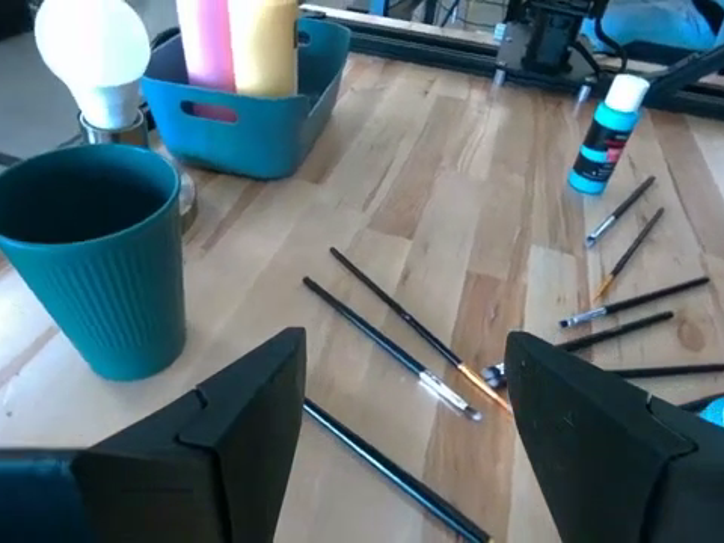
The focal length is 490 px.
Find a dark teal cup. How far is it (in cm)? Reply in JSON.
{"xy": [76, 211], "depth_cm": 24.9}
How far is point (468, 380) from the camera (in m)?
0.281
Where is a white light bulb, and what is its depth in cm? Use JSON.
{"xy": [92, 38], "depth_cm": 26.6}
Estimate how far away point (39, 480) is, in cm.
3.4
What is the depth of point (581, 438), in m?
0.076
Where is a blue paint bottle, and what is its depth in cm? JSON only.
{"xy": [619, 112], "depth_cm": 39.6}
